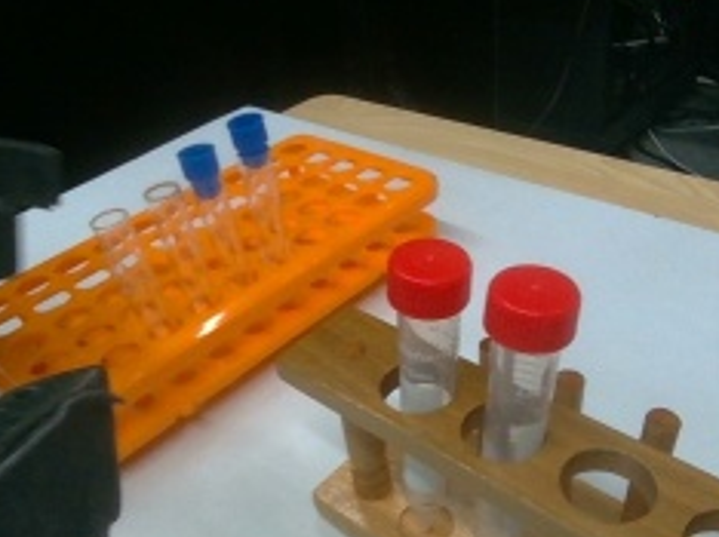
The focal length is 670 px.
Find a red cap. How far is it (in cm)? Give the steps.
Position in the image: (533, 305)
Edge pixels: (524, 352), (541, 267)
Size in the image = √((541 - 524)² + (352 - 267)²) = 87 px
Real size ≈ 2.0 cm
Depth = focal length · real size / size in the image = 670 · 2.0 / 87 = 15.4 cm
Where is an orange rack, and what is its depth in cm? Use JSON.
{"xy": [56, 320], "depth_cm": 31.2}
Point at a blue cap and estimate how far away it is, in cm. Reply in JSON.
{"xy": [198, 158], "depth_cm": 27.4}
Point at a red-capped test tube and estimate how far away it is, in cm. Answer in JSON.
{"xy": [428, 277], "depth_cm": 15.5}
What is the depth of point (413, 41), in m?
1.565
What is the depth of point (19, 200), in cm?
26.7
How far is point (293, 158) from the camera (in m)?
0.416
